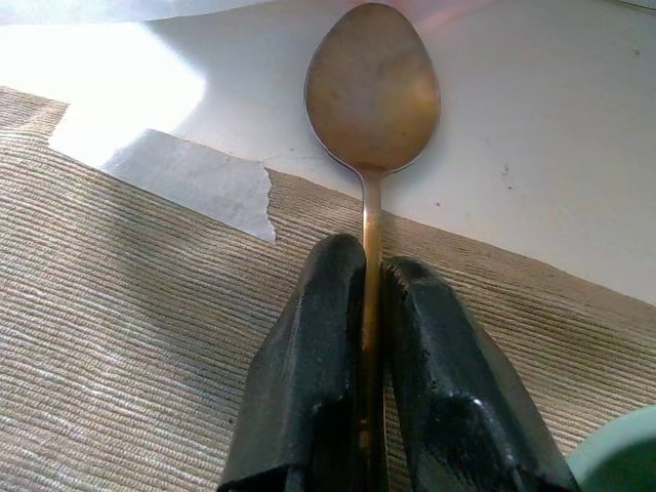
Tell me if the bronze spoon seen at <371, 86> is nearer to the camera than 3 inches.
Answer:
no
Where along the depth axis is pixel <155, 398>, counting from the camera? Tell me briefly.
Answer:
3.6 inches from the camera.
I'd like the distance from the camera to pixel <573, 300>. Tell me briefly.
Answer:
About 4.3 inches from the camera.
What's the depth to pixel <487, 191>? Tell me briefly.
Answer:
4.9 inches, roughly.
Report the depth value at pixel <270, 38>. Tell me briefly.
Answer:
Looks like 5.4 inches.
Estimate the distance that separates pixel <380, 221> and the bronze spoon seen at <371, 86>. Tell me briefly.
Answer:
The distance is about 1.8 inches.
